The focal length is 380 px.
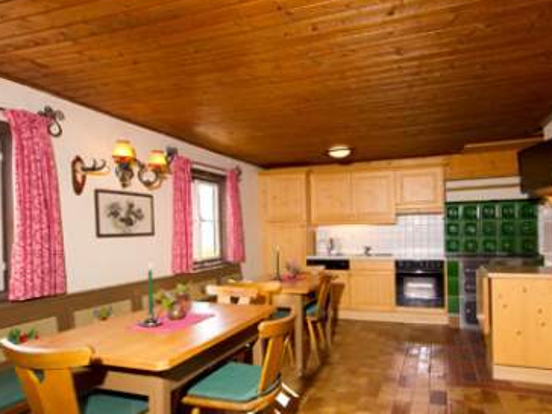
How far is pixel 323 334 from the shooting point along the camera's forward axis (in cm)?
427

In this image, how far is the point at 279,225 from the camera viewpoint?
581cm

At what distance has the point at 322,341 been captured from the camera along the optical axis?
13.4 feet

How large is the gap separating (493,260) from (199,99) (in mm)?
3929

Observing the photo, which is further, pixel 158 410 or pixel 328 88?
pixel 328 88

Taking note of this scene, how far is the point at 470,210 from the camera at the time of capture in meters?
5.01

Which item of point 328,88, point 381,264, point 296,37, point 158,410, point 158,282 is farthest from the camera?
point 381,264

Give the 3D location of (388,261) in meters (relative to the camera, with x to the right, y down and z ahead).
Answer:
(1.61, 0.78, 5.11)

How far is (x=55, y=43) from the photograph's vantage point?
2228 millimetres

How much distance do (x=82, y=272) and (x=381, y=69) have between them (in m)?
2.69

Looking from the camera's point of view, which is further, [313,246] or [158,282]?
[313,246]

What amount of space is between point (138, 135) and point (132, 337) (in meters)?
2.38

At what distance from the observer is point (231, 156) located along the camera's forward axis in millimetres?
5301

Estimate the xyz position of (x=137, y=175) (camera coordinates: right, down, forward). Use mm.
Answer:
(-1284, -282, 3687)

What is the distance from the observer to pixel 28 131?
273 centimetres

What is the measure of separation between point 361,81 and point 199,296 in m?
2.76

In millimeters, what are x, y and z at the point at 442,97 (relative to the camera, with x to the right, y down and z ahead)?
(1348, -868, 2980)

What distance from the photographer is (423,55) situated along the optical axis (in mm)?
2283

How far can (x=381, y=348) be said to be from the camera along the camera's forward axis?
390 centimetres

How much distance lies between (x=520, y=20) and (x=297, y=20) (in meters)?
1.13

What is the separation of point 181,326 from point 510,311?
260 centimetres

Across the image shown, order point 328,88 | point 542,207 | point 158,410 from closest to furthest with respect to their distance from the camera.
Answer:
point 158,410, point 328,88, point 542,207

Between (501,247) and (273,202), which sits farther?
(273,202)
